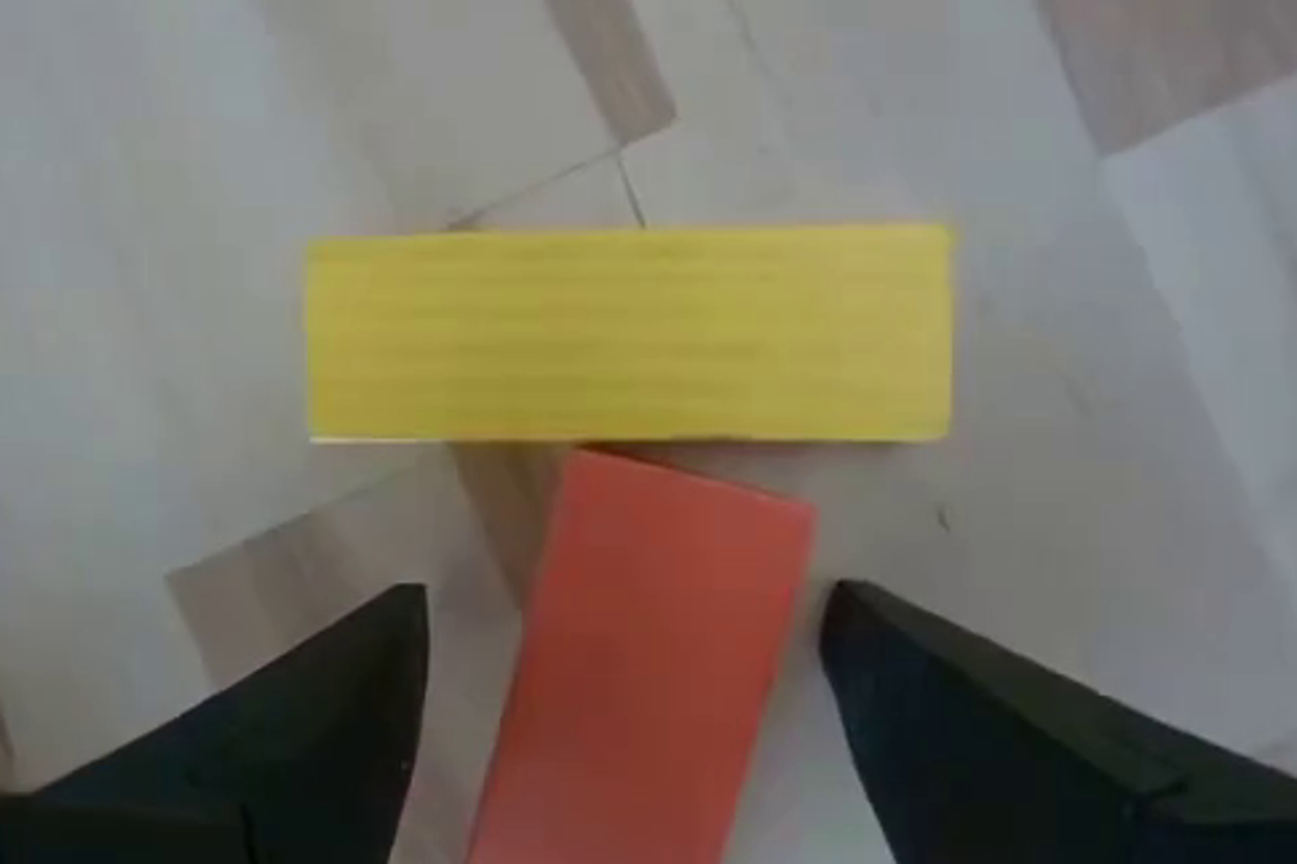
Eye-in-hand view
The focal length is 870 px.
* **the yellow block at <616, 335> measured length (cm):** 6.5
* **width of the yellow block at <616, 335> (cm):** 2.1
* **distance the yellow block at <616, 335> to the red block at <669, 576> (cm):** 2.5
